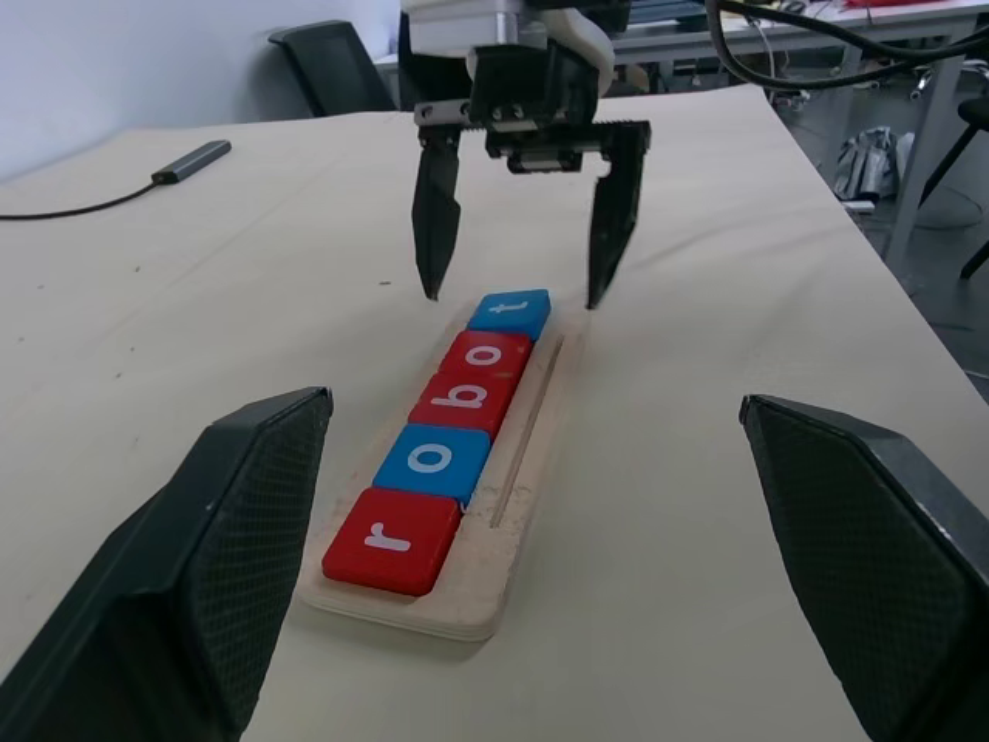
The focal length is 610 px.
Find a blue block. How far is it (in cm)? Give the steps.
Pixel: (435, 459)
Endpoints: (391, 450), (482, 470)
Apparent size = √((482 − 391)² + (470 − 450)²) = 93 px
Physical size ≈ 3.3 cm
Distance = focal length × physical size / apparent size = 610 × 3.3 / 93 = 21.6 cm
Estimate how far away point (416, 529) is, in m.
0.184
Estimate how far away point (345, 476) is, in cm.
22.0
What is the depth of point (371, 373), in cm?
27.6
